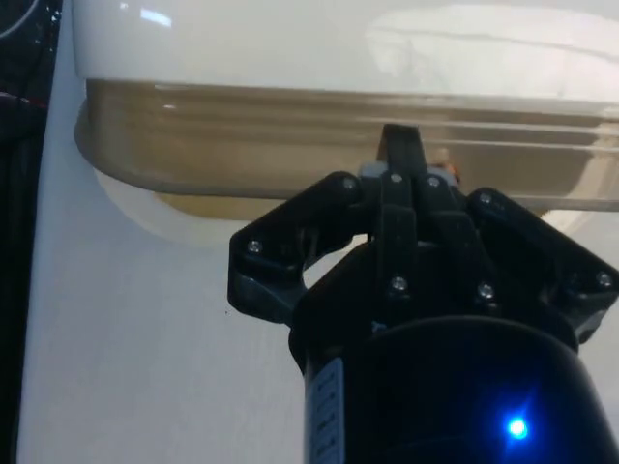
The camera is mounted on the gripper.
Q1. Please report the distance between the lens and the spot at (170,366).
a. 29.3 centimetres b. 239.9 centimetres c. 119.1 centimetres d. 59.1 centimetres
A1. d

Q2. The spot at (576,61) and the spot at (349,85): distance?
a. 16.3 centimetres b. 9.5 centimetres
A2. b

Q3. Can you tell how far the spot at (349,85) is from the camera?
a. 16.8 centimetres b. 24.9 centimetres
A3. b

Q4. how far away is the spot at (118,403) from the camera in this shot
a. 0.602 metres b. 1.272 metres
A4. a

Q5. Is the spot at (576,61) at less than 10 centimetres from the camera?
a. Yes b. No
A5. b

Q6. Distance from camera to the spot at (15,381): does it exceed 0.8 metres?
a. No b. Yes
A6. b

